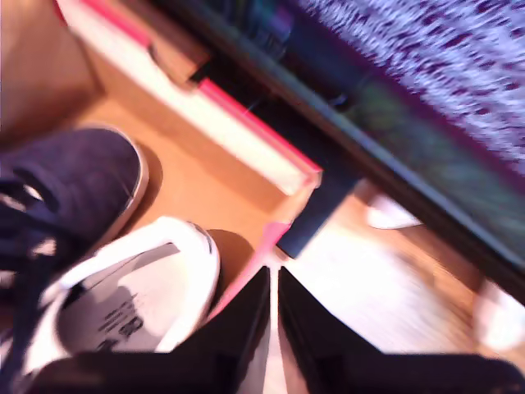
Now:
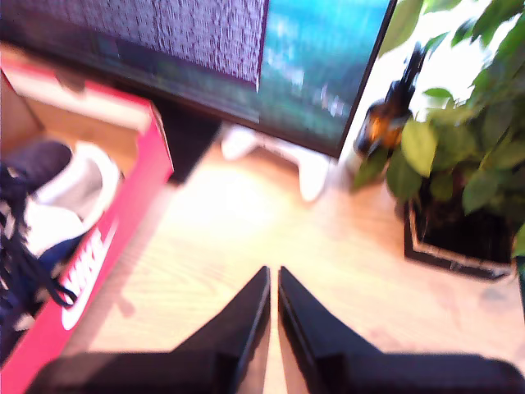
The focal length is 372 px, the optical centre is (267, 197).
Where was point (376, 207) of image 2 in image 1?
out of view
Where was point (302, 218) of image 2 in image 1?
hidden
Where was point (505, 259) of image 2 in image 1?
out of view
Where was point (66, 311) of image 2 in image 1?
out of view
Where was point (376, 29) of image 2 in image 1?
out of view
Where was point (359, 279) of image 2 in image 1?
out of view
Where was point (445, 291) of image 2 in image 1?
out of view
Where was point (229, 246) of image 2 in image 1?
out of view
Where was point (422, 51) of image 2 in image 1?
out of view
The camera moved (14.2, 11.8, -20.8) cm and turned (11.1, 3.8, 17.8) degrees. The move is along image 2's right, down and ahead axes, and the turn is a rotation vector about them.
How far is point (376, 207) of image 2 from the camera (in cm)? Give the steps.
In image 1: out of view, so can't triangulate
Depth ~ 51.4 cm
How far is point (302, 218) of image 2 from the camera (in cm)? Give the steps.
In image 1: hidden, so can't triangulate
Depth ~ 49.3 cm
